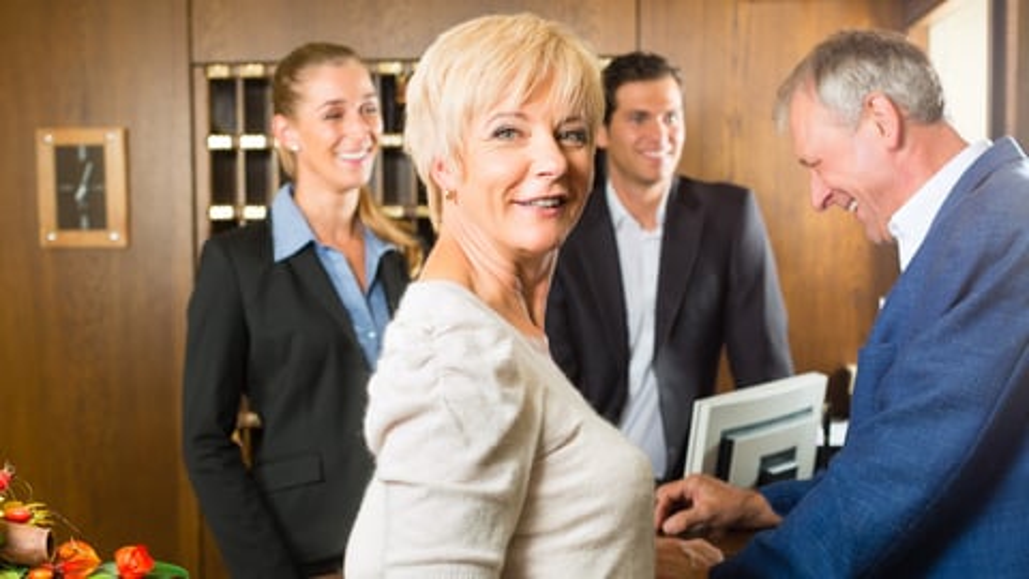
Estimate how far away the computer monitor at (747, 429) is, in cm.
219.3
